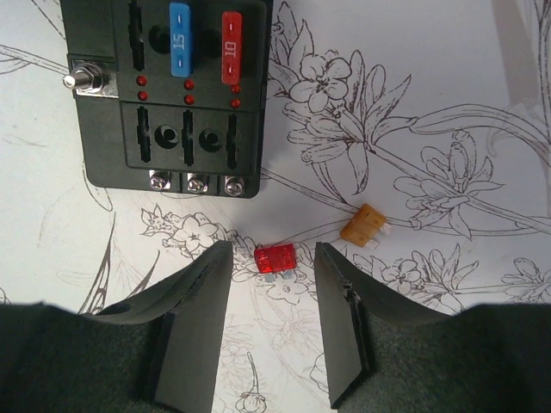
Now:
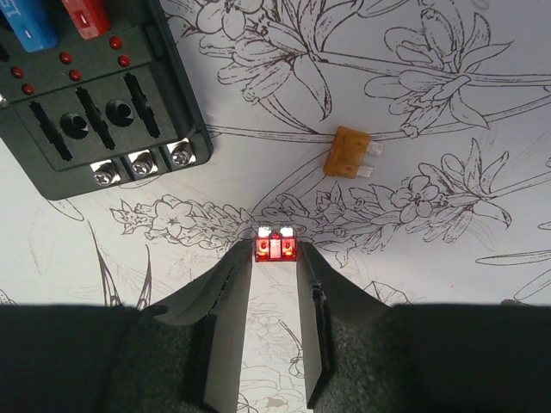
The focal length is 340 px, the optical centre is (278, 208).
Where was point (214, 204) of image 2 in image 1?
[238, 233]
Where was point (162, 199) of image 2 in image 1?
[194, 215]
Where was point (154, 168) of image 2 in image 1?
[205, 188]
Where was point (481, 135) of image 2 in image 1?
[464, 243]
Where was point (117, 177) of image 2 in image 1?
[168, 185]
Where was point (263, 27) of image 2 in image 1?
[338, 112]
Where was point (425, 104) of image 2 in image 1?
[433, 208]
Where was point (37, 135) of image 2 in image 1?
[129, 133]
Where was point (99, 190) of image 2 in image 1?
[141, 190]
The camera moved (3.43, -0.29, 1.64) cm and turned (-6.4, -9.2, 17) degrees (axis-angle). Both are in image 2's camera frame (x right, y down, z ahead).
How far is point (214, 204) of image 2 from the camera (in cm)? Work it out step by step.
Same point in image 1: (238, 233)
Lens distortion: small
Without the rotation = (238, 233) rotated by (6.4, 9.2, -17) degrees = (295, 198)
Shift in x = 295 - 214 = 81 px
Pixels from centre = 295 - 278 = 17 px
Depth = (focal length · move right - pixels from centre · move ahead) / shift = (340 · 3.43 - 17 · 1.64) / 81 = (1166.2 - 27.88) / 81 = 1138.32 / 81 = 14.1 cm
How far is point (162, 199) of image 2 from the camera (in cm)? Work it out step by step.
Same point in image 1: (194, 215)
Lens distortion: small
Without the rotation = (194, 215) rotated by (6.4, 9.2, -17) degrees = (249, 193)
Shift in x = 249 - 162 = 87 px
Pixels from centre = 249 - 278 = -29 px
Depth = (focal length · move right - pixels from centre · move ahead) / shift = (340 · 3.43 - (-29) · 1.64) / 87 = (1166.2 - (-47.56)) / 87 = 1213.76 / 87 = 14.0 cm
